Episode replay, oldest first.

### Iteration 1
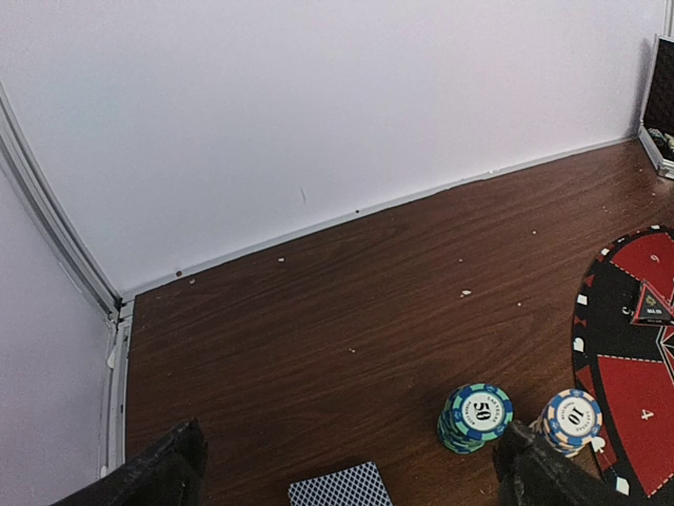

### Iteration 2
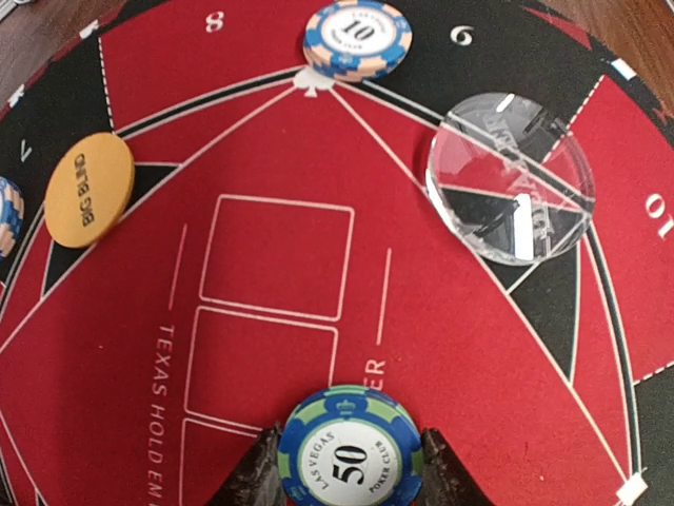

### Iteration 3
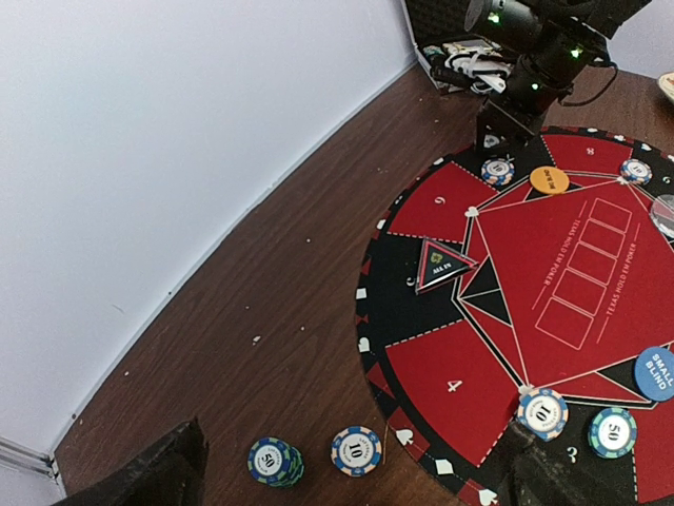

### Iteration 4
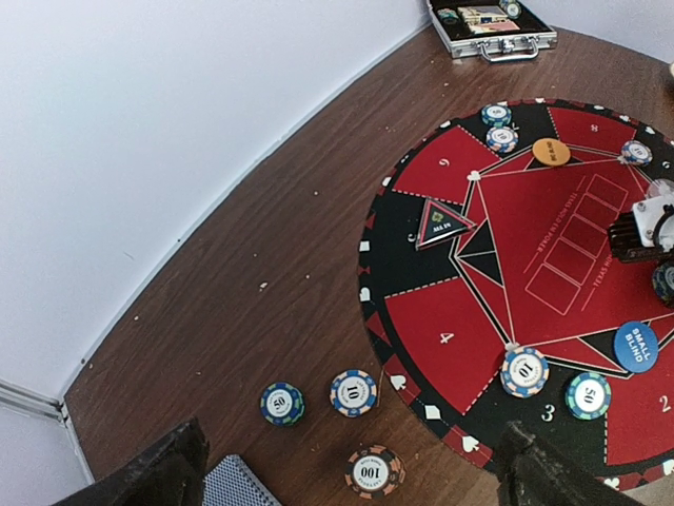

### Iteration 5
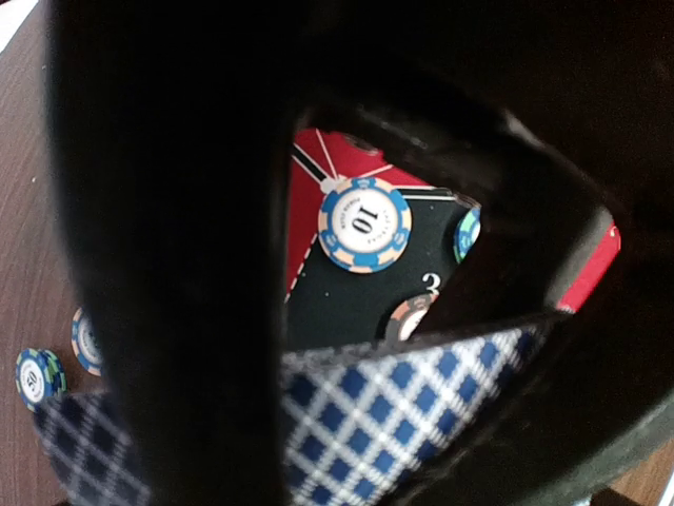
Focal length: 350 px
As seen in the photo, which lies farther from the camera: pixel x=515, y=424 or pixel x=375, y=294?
pixel x=375, y=294
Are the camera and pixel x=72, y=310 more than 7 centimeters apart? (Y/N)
Y
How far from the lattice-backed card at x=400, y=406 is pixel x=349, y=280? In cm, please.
13.3
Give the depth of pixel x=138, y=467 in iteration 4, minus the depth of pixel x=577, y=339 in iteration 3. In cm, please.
-19.3
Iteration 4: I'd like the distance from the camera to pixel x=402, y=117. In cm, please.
48.6
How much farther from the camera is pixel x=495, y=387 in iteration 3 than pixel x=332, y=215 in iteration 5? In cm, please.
10.9
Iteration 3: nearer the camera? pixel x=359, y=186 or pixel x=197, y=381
pixel x=197, y=381
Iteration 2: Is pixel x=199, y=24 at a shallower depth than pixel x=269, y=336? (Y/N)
N
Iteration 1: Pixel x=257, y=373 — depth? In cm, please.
30.4
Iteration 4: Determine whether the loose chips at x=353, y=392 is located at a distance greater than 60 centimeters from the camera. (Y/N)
N
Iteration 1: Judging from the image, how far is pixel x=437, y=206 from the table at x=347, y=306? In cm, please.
20.1
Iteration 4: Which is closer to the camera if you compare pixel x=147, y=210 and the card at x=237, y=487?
card at x=237, y=487
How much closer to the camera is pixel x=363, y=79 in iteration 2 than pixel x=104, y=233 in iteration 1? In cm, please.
26.5
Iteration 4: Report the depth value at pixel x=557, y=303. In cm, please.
28.8
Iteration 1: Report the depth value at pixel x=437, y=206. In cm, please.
45.8
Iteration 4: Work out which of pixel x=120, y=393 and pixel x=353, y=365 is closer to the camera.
pixel x=353, y=365
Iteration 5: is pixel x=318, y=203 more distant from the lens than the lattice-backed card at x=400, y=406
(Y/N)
Y
